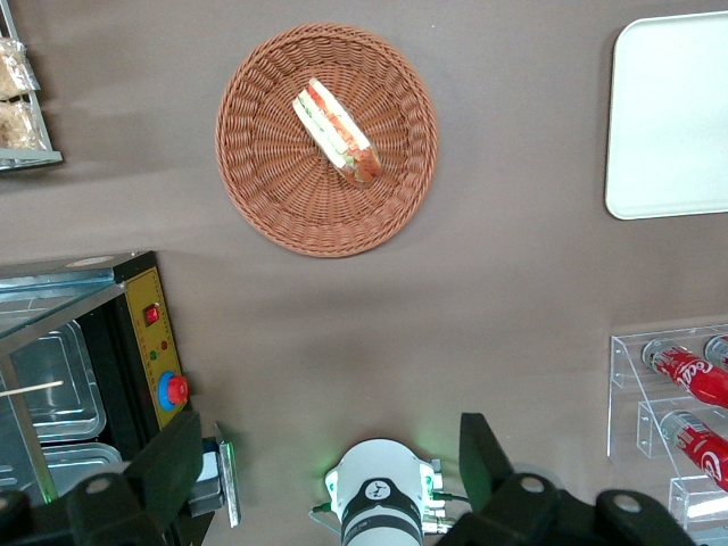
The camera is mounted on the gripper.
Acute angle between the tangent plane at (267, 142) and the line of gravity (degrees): 88
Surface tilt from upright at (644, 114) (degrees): 90
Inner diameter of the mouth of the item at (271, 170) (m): 0.275
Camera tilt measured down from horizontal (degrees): 76
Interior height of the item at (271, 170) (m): 0.044
